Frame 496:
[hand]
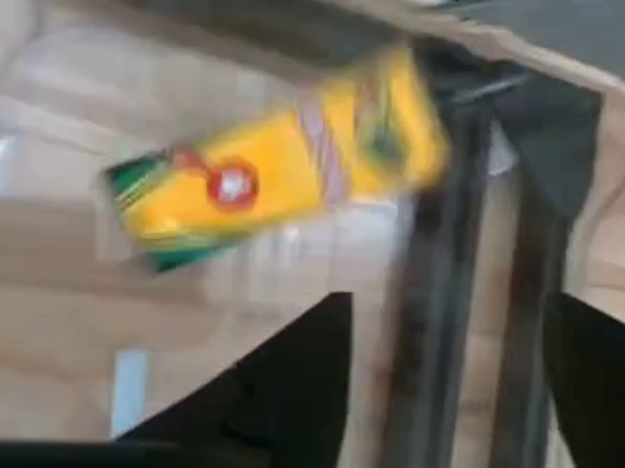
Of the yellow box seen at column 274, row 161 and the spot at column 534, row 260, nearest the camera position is the yellow box seen at column 274, row 161.
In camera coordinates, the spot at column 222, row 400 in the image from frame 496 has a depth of 2.7 in.
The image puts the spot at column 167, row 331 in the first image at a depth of 8.6 in.
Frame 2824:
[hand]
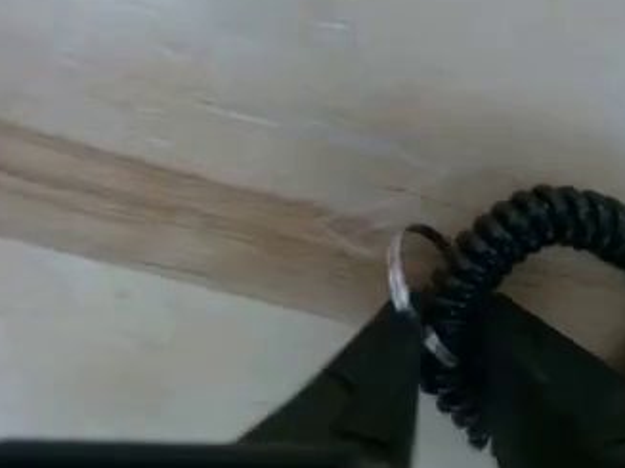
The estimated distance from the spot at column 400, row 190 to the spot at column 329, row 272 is 0.8 in.
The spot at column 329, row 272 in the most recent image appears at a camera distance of 4.3 in.
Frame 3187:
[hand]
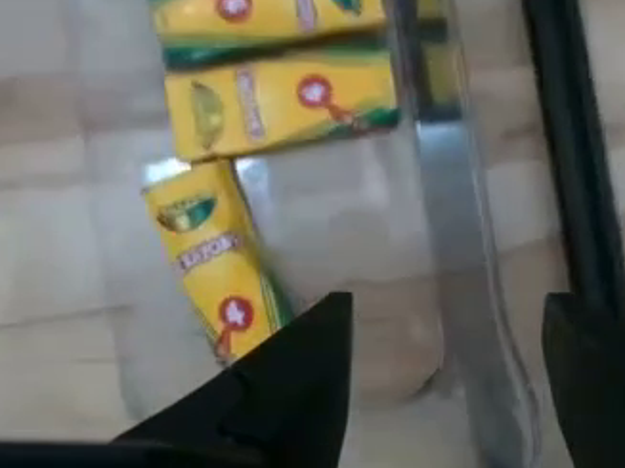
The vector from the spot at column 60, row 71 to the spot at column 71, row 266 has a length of 3.6 in.
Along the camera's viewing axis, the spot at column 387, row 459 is 11.3 in out.
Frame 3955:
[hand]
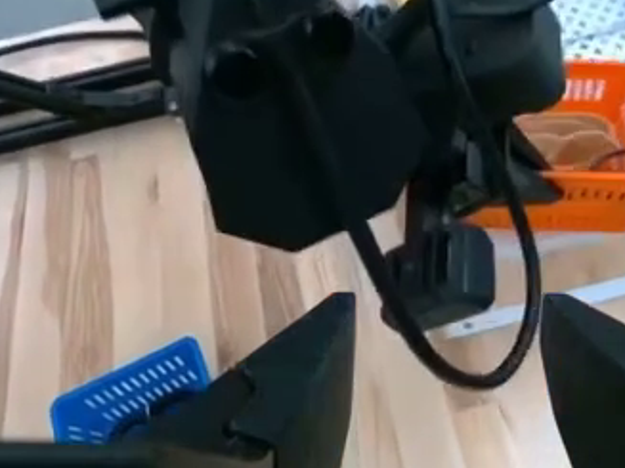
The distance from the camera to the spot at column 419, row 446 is 18.4 in.
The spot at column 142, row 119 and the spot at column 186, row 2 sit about 20.8 in from each other.
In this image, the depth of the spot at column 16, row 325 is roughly 23.2 in.
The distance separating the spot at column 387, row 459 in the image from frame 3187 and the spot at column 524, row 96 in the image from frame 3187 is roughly 7.1 in.
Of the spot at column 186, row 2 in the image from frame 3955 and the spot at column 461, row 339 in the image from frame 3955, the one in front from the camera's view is the spot at column 186, row 2 in the image from frame 3955.
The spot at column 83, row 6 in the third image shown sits 11.9 in from the camera.
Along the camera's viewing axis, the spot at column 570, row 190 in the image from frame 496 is 10.6 in out.
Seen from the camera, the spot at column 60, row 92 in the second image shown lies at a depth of 4.1 in.
